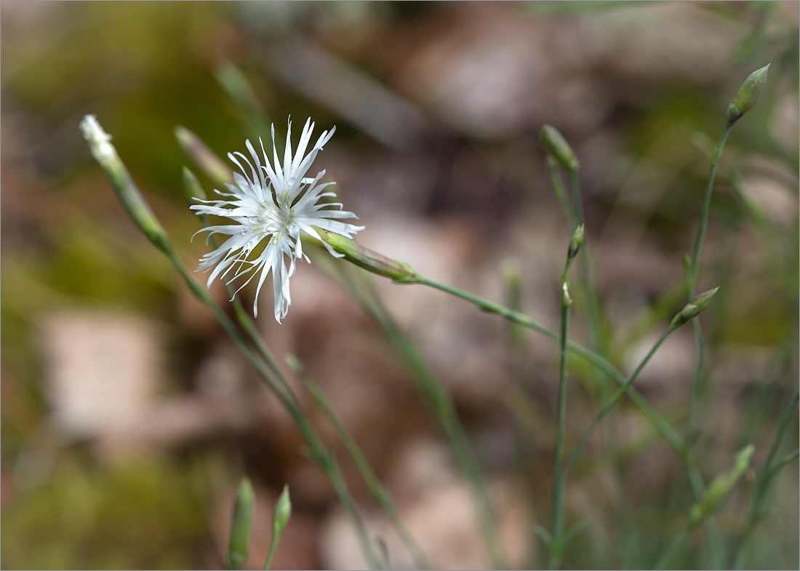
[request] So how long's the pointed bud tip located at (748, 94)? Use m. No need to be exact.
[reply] 0.01 meters
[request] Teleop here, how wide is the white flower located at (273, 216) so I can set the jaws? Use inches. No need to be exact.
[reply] 1 inch
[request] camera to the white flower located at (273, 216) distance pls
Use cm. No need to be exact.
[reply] 12 centimeters
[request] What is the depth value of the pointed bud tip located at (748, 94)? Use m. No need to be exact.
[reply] 0.12 meters
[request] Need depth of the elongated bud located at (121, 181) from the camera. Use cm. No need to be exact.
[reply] 14 centimeters
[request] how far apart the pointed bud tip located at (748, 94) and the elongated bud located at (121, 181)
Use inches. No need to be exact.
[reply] 4 inches
